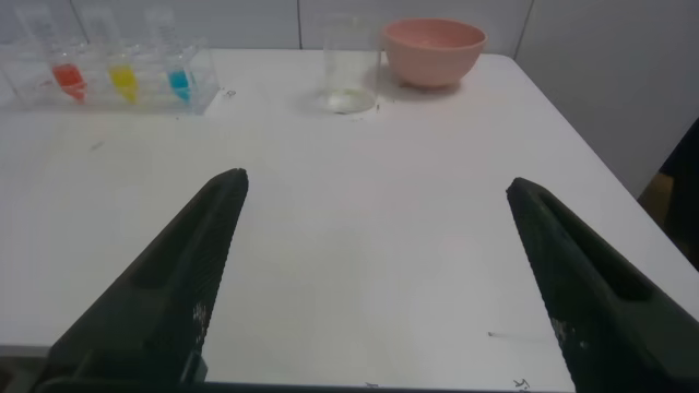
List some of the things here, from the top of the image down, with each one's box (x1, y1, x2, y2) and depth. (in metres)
1. test tube: [15, 3, 85, 104]; 0.406 m
2. test tube: [82, 5, 139, 104]; 0.629 m
3. test tube: [145, 5, 192, 103]; 0.444 m
4. clear glass beaker: [323, 15, 380, 114]; 0.428 m
5. pink bowl: [383, 19, 487, 88]; 0.461 m
6. clear test tube rack: [0, 39, 220, 115]; 0.469 m

